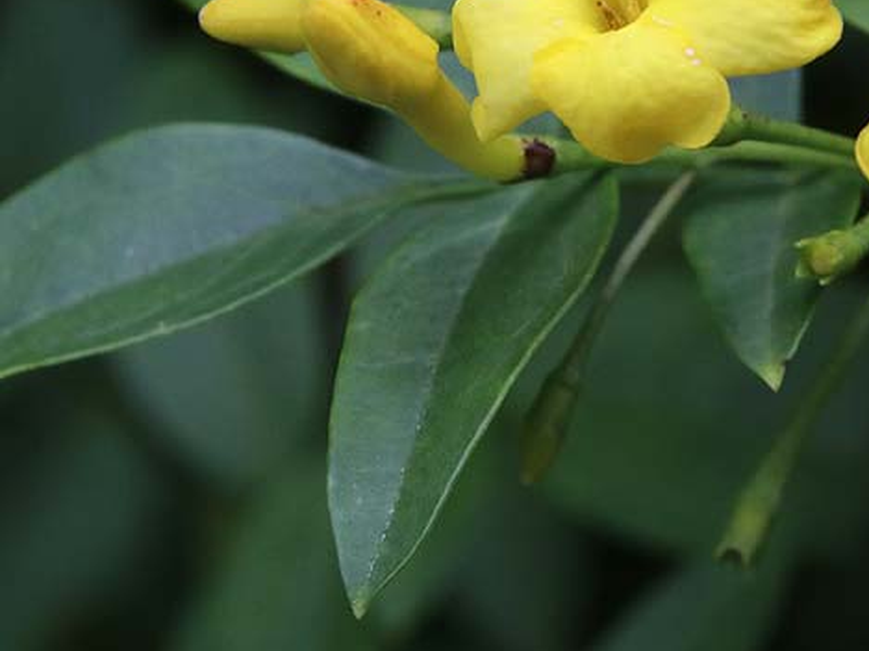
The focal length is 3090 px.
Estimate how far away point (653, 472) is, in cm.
31.7
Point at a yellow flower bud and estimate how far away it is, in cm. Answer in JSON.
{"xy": [369, 47], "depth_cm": 20.6}
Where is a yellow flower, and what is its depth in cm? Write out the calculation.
Position in the image: (630, 12)
Opposite edges: (453, 19), (831, 4)
Size in pixels = √((831 − 453)² + (19 − 4)²) = 378 px
True size ≈ 2.5 cm
Depth = focal length × true size / size in pixels = 3090 × 2.5 / 378 = 20.4 cm
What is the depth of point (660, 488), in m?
0.32
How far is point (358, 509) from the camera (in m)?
0.20
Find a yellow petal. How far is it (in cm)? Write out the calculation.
Position in the image: (632, 91)
Opposite edges: (532, 75), (729, 108)
Size in pixels = √((729 − 532)² + (108 − 75)²) = 200 px
True size ≈ 1.3 cm
Depth = focal length × true size / size in pixels = 3090 × 1.3 / 200 = 20.1 cm
